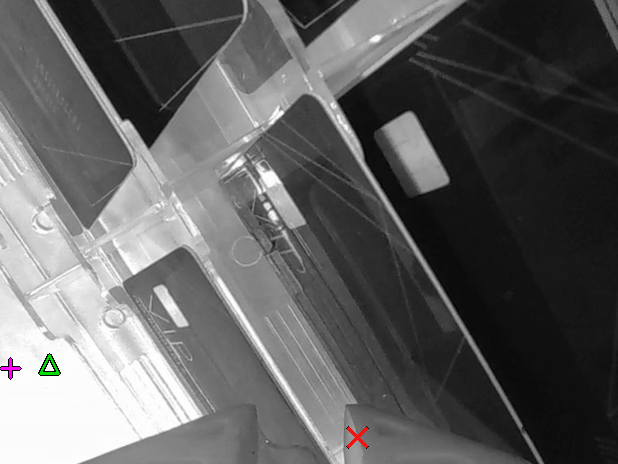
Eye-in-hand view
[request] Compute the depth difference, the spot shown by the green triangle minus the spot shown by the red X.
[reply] 2.8 inches
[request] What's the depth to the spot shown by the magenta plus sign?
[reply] 5.7 inches
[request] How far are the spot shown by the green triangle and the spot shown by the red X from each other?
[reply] 4.5 inches
